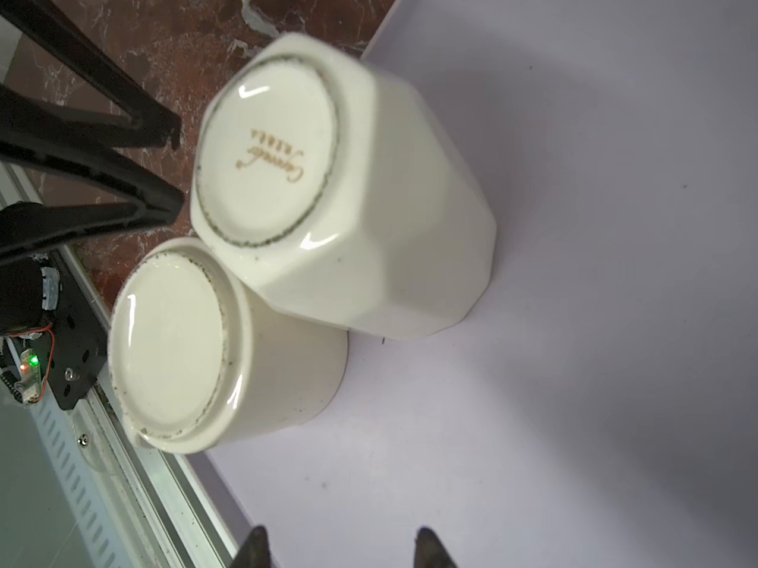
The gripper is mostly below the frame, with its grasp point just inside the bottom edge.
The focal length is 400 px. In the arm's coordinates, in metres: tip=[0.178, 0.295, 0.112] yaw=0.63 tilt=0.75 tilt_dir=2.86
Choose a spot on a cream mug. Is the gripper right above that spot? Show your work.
Cream mug: at (340, 210)
Spot straight below the gripper: (450, 459)
Gap right in the image: about 0.006 m (as if seen from straight overhead; perspective puts the point's pixel left of the landing spot)
Gap up in the image: about 0.072 m
Image right, in the arm's axes = (cos(yaw), sin(yaw)) = (cos(0.63), sin(0.63)) = (0.808, 0.589)
Image up, in the arm's axes = (-sin(yaw), cos(yaw)) = (-0.589, 0.808)
Move = gap right * image right + gap up * image up = 0.006 * (0.808, 0.589) + 0.072 * (-0.589, 0.808) = (-0.038, 0.062) m
Goal = tip + move = (0.178, 0.295) + (-0.038, 0.062) = (0.140, 0.357) m
Distance to move = sqrt((-0.038)^2 + 0.062^2) = 0.073 m
Lined up (within 0.02 m)? 0.073 >= 0.02, so no
